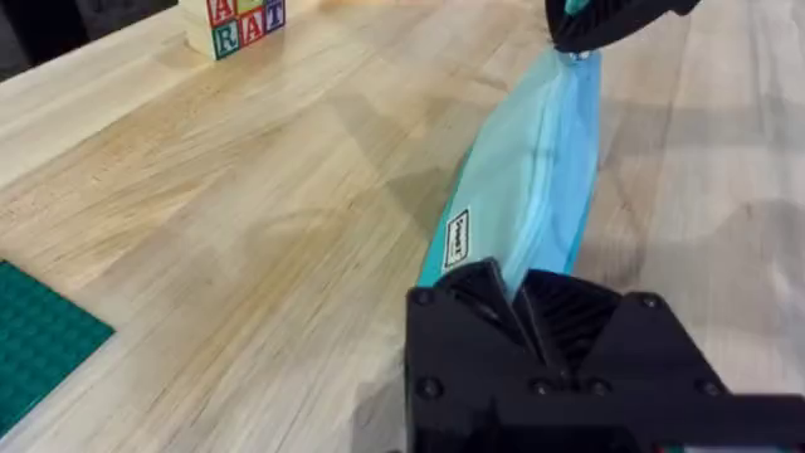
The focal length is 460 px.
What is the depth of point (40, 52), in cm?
118.8
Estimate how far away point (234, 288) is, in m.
0.255
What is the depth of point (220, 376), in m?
0.224
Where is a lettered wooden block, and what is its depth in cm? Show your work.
Pixel: (228, 24)
Edge pixels: (186, 29), (276, 29)
Span in the image = 276 − 186 = 90 px
Actual span ≈ 7.9 cm
Distance from the camera = focal length × actual span ÷ span in the image = 460 × 7.9 ÷ 90 = 40.4 cm
